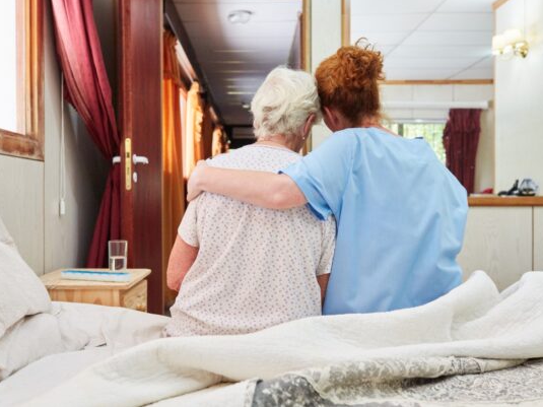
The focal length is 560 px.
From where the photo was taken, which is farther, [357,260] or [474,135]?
[474,135]

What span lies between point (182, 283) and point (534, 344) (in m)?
0.79

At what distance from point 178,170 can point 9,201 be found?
127 inches

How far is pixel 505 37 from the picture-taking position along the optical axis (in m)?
4.01

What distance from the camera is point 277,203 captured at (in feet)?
4.06

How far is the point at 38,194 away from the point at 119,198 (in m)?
0.51

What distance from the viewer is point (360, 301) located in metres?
1.29

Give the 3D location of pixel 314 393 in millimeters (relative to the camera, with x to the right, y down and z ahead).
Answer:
(60, 268, 787)

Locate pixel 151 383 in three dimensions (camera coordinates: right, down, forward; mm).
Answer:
(-185, 278, 862)

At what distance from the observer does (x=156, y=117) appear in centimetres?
327

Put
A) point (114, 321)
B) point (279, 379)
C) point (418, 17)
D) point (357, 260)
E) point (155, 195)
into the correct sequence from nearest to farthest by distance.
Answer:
1. point (279, 379)
2. point (357, 260)
3. point (114, 321)
4. point (155, 195)
5. point (418, 17)

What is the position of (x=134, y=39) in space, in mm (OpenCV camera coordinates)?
(-664, -796, 2694)

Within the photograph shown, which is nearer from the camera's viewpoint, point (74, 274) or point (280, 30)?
point (74, 274)

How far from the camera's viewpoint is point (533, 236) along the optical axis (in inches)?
129

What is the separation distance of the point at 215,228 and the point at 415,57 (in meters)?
4.73

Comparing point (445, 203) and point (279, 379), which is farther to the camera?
point (445, 203)

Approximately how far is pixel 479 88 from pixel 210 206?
4.48 meters

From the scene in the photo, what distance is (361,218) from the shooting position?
4.30 ft

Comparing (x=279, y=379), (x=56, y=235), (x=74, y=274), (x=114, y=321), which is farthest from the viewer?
(x=56, y=235)

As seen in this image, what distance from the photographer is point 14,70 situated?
2234 millimetres

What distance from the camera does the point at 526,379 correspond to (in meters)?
0.96

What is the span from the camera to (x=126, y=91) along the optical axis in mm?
2552

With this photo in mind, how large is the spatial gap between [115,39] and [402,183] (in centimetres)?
227
